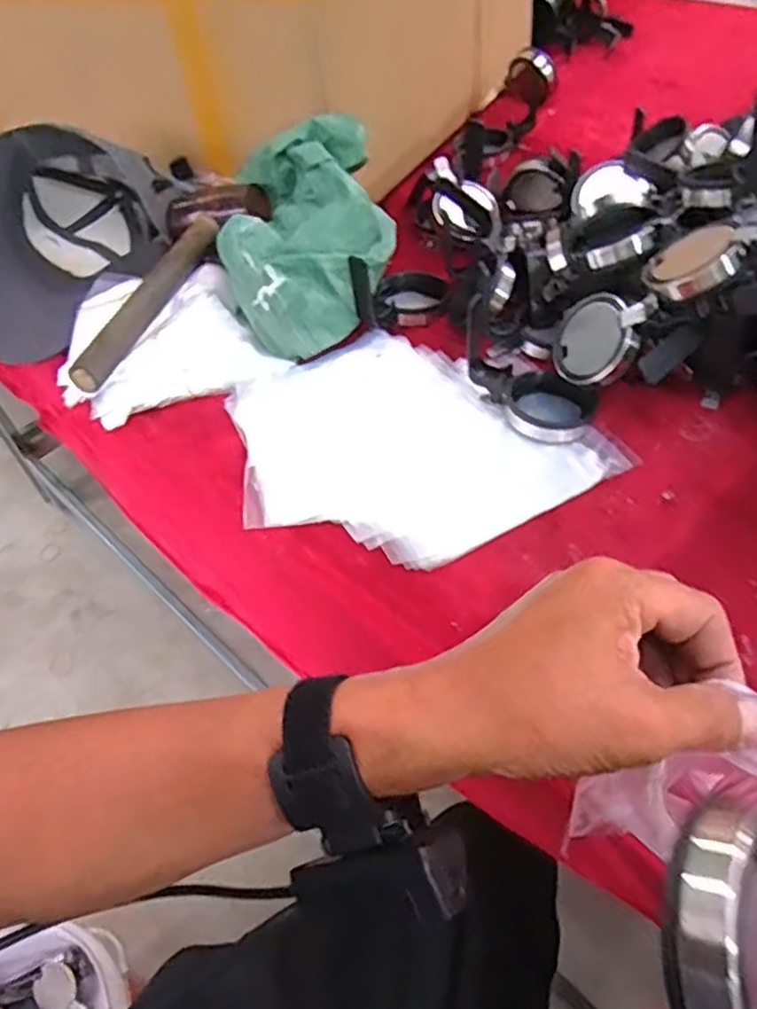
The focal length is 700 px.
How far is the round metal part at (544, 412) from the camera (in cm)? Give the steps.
Opposite edges: (503, 404), (597, 404)
Physical span ≈ 7.5 cm
Apparent span = 597 - 503 = 94 px
Depth = focal length × physical span / apparent span = 700 × 7.5 / 94 = 55.9 cm
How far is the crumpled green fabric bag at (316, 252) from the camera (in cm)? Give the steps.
Opposite edges: (307, 119), (305, 361)
Physical span ≈ 21.8 cm
Apparent span = √((307 - 305)² + (361 - 119)²) = 242 px
Depth = focal length × physical span / apparent span = 700 × 21.8 / 242 = 63.1 cm
